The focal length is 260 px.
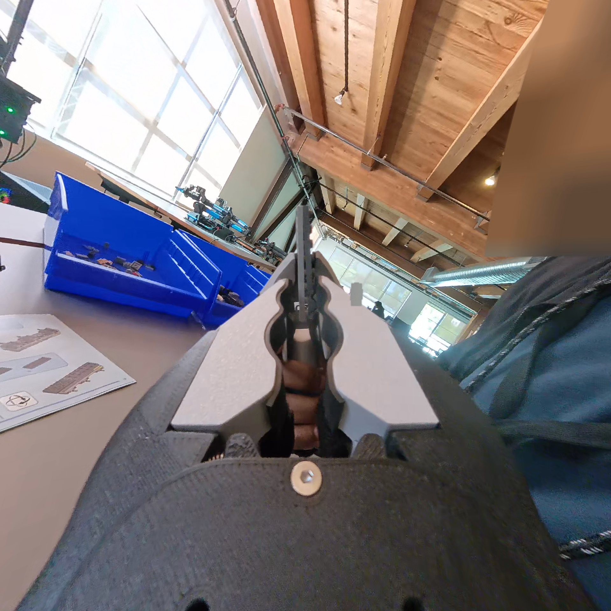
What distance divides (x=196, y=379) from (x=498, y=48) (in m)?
3.579

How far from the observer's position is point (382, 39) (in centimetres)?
242.9

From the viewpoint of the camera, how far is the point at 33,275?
1.070ft

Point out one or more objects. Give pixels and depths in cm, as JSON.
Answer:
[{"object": "thin grey lego plate", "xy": [303, 241], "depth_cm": 14.1}, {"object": "instruction sheet", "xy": [49, 363], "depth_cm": 22.5}]

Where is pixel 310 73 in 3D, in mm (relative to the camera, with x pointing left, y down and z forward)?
(-74, -3261, 3595)

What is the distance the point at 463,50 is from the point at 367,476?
368.8 centimetres

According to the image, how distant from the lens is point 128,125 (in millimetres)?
2615

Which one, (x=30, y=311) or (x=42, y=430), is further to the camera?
(x=30, y=311)

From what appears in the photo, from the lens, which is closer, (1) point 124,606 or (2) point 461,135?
(1) point 124,606

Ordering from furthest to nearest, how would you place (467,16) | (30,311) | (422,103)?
(422,103) → (467,16) → (30,311)

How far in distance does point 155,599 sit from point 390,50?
359.5 centimetres

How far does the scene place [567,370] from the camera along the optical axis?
0.543ft

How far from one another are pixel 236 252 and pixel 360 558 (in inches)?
83.25

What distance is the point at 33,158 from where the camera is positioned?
6.788ft

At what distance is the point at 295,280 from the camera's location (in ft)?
0.497

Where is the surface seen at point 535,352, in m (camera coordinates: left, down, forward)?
(-0.168, 0.035, 0.188)

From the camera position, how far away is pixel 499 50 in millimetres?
2253

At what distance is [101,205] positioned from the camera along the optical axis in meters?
0.515
